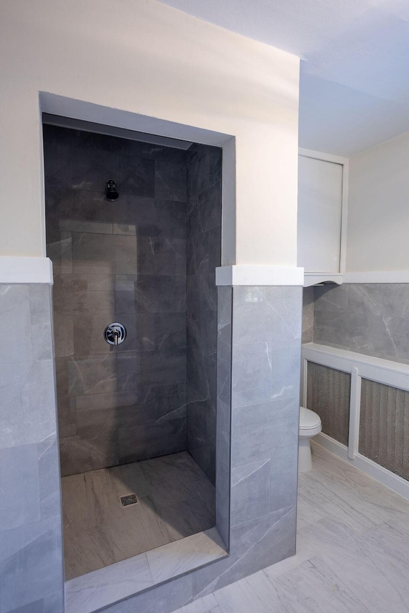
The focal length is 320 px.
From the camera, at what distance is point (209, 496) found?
6.63 feet

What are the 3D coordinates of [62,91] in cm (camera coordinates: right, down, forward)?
(-49, -74, 109)

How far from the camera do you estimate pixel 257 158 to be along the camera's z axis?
1.42m

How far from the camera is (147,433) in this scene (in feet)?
7.95

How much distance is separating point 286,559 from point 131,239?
211 centimetres

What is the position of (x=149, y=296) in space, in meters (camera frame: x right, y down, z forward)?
(-0.41, -0.07, 2.36)

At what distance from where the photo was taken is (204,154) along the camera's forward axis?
2.11m

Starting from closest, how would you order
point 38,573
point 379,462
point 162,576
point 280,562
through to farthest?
1. point 38,573
2. point 162,576
3. point 280,562
4. point 379,462

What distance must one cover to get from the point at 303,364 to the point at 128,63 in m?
2.51

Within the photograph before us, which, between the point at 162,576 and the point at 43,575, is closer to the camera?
the point at 43,575

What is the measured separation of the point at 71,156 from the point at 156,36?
3.69 ft

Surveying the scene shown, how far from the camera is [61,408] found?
2164 millimetres

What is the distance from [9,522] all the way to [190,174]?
7.26 feet

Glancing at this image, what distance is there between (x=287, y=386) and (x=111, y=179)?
177cm

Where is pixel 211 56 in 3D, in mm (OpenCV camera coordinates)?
(27, -1022, 1292)

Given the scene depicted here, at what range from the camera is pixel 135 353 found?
2.34 meters

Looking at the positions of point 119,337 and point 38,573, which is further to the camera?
point 119,337

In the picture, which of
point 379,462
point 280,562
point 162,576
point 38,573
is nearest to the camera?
point 38,573

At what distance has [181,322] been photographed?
2.48 metres

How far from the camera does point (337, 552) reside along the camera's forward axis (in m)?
1.66

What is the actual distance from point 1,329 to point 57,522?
28.9 inches

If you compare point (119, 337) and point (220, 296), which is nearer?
point (220, 296)

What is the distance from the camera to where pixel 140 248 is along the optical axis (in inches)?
90.6
